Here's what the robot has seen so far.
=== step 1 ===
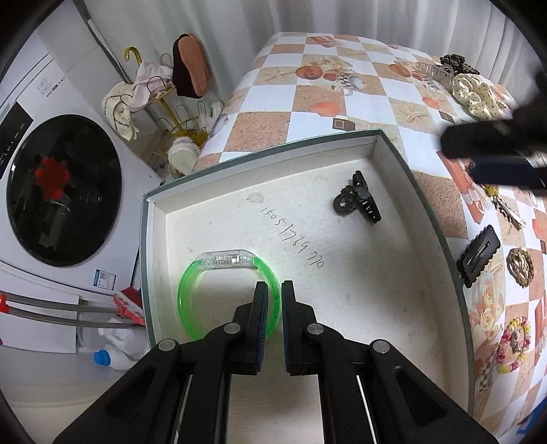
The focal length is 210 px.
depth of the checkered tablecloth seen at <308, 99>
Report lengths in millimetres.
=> 219
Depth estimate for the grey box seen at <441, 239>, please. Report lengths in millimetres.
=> 111
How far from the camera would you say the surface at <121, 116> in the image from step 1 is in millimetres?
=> 499
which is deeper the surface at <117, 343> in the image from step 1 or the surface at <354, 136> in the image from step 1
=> surface at <117, 343> in the image from step 1
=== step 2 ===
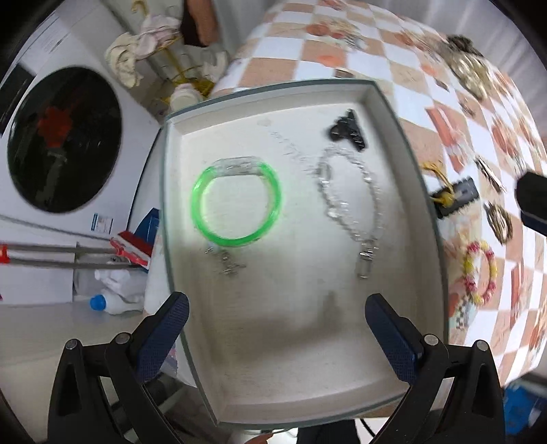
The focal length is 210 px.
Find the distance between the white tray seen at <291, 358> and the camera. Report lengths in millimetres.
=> 153
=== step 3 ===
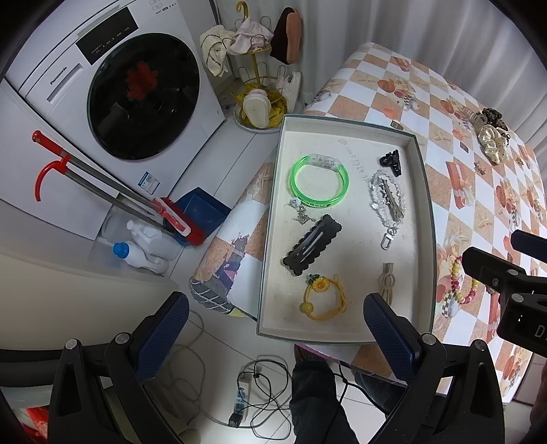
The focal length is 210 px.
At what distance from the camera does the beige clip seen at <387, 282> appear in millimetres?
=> 232
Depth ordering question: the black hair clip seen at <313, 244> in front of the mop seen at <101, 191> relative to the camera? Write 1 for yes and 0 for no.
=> 1
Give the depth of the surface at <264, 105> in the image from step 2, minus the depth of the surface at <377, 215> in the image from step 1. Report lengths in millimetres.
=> 30
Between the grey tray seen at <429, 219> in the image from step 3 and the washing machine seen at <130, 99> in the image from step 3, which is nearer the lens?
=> grey tray
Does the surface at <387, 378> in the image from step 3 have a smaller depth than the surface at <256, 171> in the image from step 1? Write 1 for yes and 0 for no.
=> 0
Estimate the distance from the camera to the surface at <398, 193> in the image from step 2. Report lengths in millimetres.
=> 164
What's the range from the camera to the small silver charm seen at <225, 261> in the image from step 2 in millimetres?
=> 167
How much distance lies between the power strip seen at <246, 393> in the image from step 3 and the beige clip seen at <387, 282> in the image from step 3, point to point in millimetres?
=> 762
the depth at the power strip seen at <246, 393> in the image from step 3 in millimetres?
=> 660
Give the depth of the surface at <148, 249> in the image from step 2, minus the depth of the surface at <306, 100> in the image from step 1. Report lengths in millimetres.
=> 460
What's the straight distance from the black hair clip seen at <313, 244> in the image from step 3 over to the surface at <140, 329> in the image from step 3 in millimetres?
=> 209
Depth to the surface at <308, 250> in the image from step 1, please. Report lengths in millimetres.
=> 151
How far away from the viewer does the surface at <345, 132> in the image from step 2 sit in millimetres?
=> 162
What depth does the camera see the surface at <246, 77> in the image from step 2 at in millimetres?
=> 199
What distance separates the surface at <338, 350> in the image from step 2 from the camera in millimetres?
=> 151
